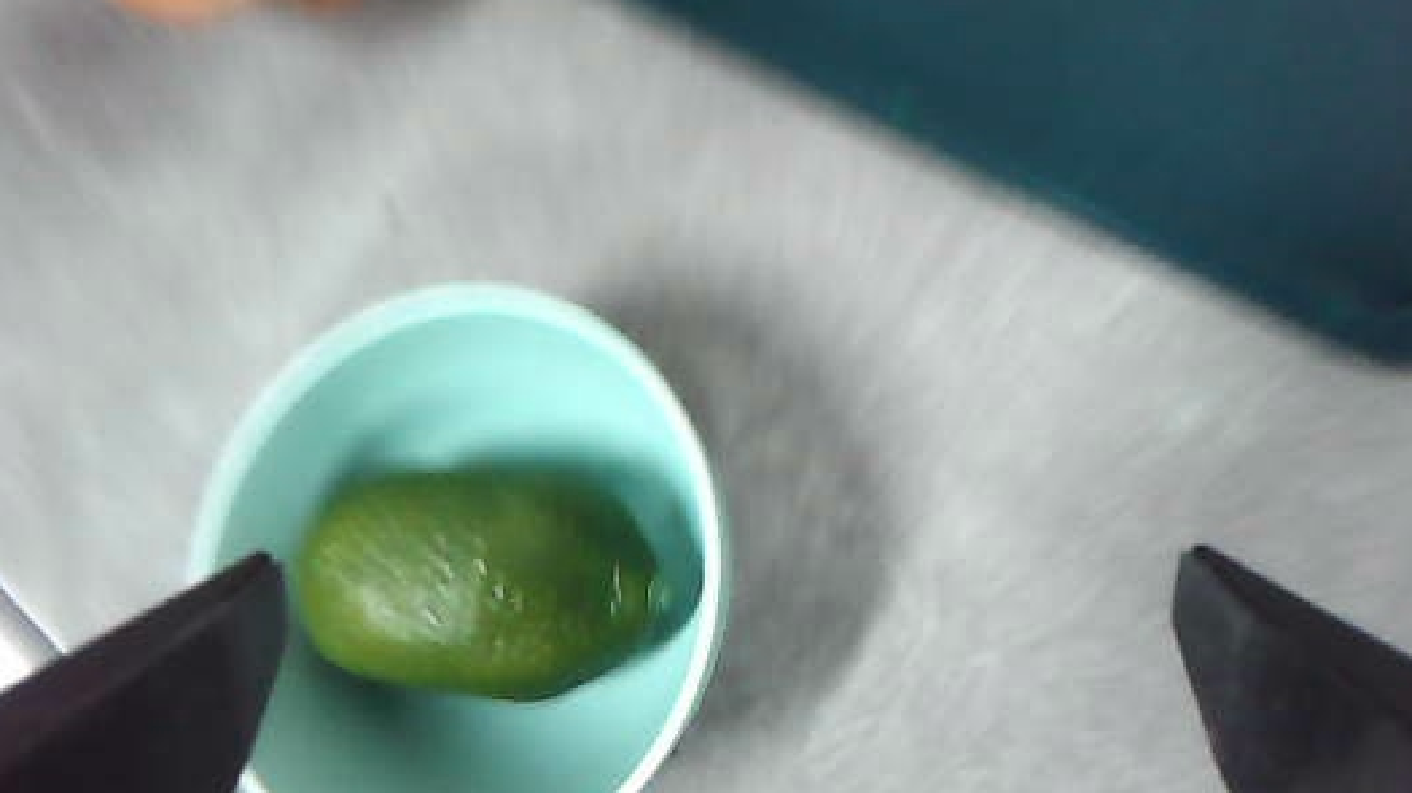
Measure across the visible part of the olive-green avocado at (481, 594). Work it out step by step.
Physical size ≈ 4.8 cm
Edge pixels: (478, 693), (487, 465)
Size in the image = √((487 - 478)² + (693 - 465)²) = 228 px
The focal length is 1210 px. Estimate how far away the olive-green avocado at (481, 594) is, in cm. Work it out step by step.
Distance from the camera = focal length × physical size / size in the image = 1210 × 4.8 / 228 = 25.5 cm
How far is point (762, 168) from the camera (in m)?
0.310
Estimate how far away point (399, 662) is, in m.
0.254
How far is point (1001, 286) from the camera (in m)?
0.284
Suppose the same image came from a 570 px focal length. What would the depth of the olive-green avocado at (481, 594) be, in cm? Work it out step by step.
Distance from the camera = focal length × physical size / size in the image = 570 × 4.8 / 228 = 12.0 cm
